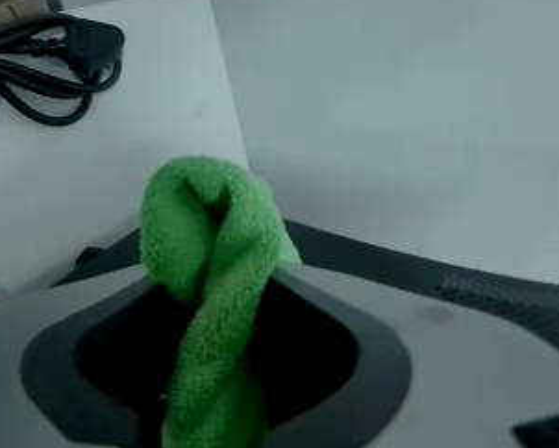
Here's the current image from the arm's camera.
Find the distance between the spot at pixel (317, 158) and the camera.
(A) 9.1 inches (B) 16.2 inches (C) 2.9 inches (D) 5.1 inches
B
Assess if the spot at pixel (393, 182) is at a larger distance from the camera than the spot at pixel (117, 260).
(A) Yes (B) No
A
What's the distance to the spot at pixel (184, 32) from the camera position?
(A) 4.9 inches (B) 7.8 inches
B
